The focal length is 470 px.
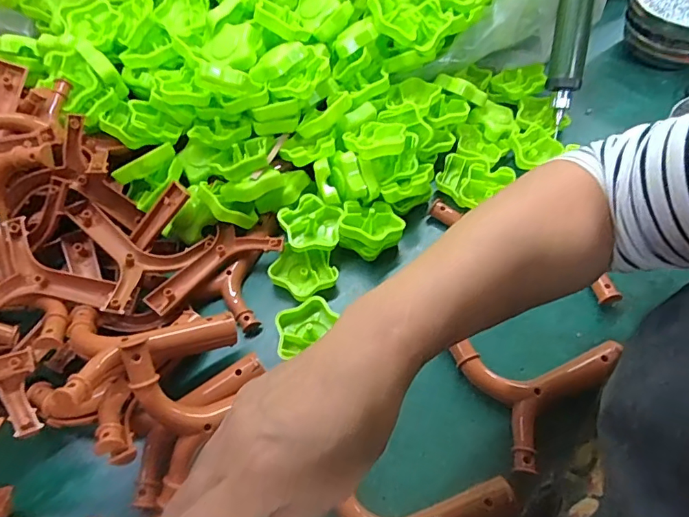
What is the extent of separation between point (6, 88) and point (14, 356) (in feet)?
0.90

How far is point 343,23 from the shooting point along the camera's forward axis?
1.755 feet

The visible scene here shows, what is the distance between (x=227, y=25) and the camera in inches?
20.60

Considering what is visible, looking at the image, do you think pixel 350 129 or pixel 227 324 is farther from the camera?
pixel 350 129

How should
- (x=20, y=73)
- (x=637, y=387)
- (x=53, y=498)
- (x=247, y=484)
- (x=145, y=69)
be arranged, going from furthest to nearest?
(x=145, y=69) > (x=20, y=73) > (x=53, y=498) > (x=637, y=387) > (x=247, y=484)

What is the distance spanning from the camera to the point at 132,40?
0.54 meters

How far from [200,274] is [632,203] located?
0.38 metres

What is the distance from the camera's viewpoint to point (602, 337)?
17.70 inches

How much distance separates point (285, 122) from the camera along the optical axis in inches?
20.56

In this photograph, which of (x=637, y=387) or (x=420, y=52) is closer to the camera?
(x=637, y=387)

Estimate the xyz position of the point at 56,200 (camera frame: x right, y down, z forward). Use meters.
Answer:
(-0.282, -0.057, 0.457)

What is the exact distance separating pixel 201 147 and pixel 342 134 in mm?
157

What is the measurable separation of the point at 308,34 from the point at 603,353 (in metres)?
0.44

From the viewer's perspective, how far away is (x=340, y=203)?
516 mm

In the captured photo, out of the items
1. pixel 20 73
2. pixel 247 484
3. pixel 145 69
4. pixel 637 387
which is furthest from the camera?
pixel 145 69

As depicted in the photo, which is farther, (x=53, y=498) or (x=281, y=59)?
(x=281, y=59)

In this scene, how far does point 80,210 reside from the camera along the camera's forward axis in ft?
1.56

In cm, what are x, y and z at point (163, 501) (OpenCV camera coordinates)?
(-14.1, 18.9, 36.3)

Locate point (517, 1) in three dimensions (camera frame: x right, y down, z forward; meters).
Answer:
(0.202, -0.301, 0.546)

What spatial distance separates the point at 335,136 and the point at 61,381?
36.7cm

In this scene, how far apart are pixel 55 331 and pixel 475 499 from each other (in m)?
0.37

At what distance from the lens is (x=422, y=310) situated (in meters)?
0.23

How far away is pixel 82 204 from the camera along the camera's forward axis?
47.6 cm
